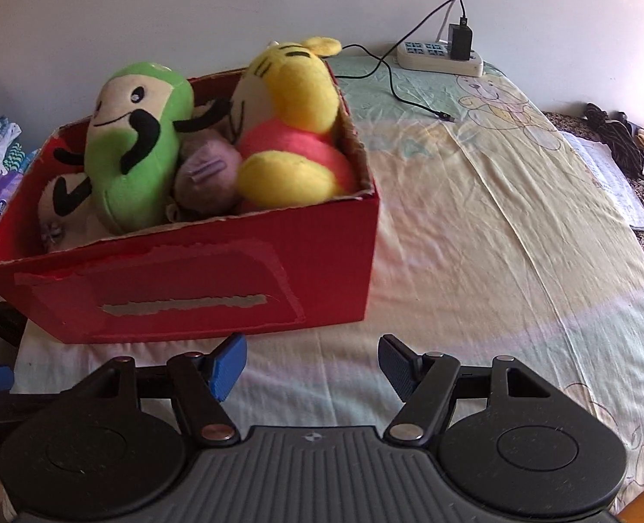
Q: What's the camera depth reading for the surface at <71, 223>? [cm]
A: It's about 20.6 centimetres away.
Q: What's the camera depth reading for the surface at <445, 191>? [cm]
A: It's about 31.3 centimetres away.
Q: What's the camera depth reading for the surface at <248, 78>? [cm]
A: It's about 18.5 centimetres away.
Q: What's the camera depth reading for the surface at <284, 295>? [cm]
A: It's about 19.3 centimetres away.
Q: What's the camera depth reading for the surface at <44, 289>? [cm]
A: It's about 15.3 centimetres away.
Q: What's the camera depth reading for the surface at <171, 445>? [cm]
A: It's about 5.0 centimetres away.
